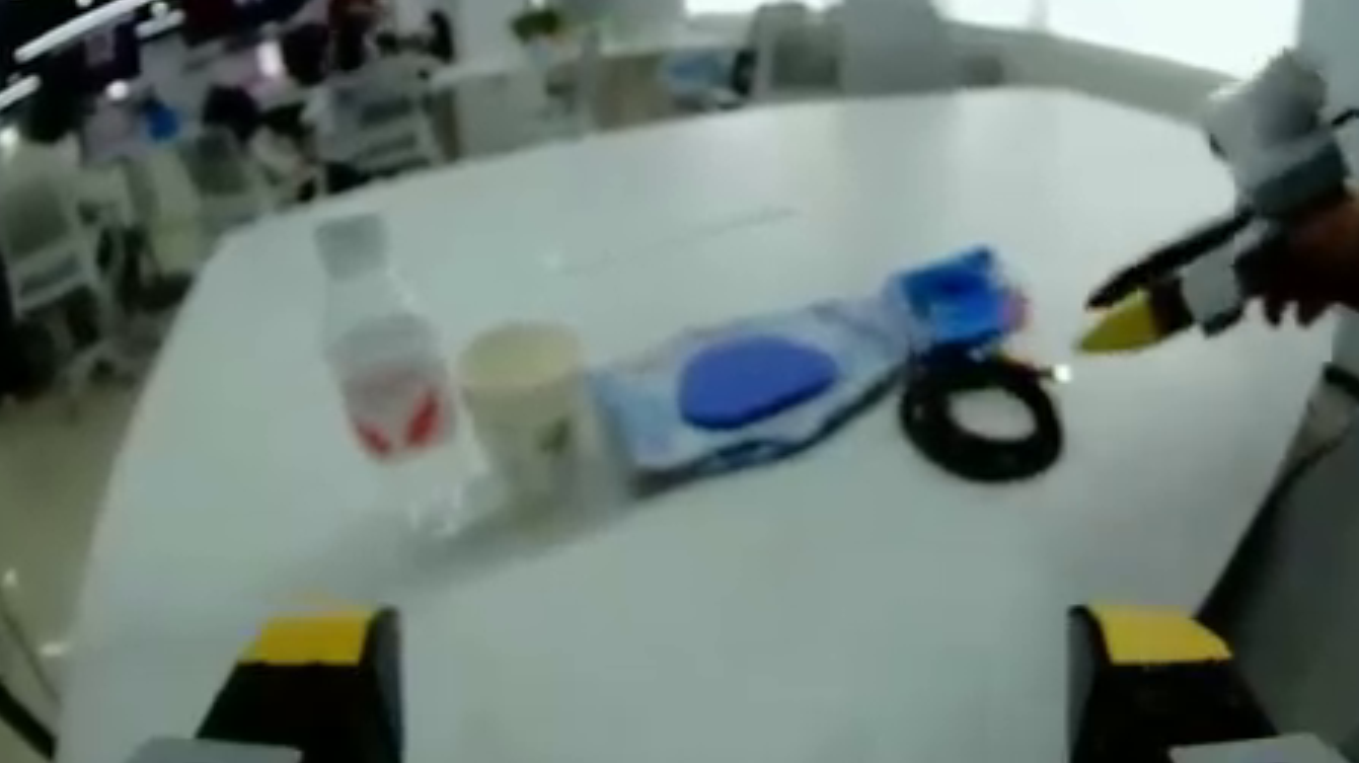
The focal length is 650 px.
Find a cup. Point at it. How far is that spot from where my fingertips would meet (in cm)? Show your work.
Where the fingertips would meet: at (712, 595), depth: about 12.4 cm
Cup: at (521, 375), depth: about 30.9 cm
Ahead = object depth - fingertip depth = 30.9 - 12.4 = 18.5 cm
Right of the fingertips: about -9.8 cm
Down from the fingertips: about -3.6 cm
Total distance = sqrt(ahead^2 + right^2 + down^2) = sqrt(18.5^2 + (-9.8)^2 + (-3.6)^2) = 21.2 cm
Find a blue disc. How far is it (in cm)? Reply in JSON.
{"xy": [743, 378], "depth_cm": 41.5}
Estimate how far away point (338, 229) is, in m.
0.241
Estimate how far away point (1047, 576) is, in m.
0.276
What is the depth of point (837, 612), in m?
0.272
